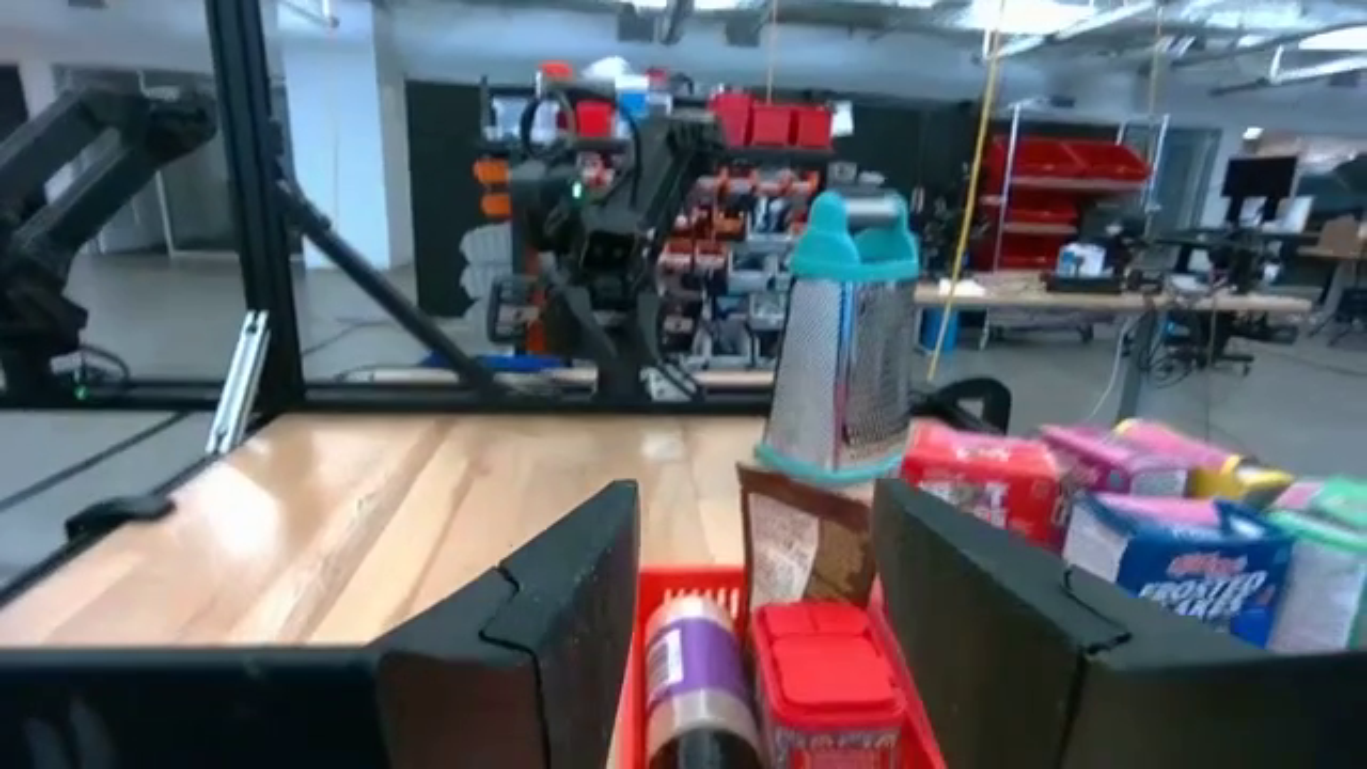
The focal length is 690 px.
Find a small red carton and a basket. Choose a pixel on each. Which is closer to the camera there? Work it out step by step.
Small red carton: at (834, 701), depth ≈ 23.2 cm
Basket: at (667, 579), depth ≈ 35.7 cm
Compare the depths: 23.2 < 35.7
Closer: small red carton
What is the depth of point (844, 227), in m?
0.575
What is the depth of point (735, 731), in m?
0.270
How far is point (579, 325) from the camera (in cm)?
54.0
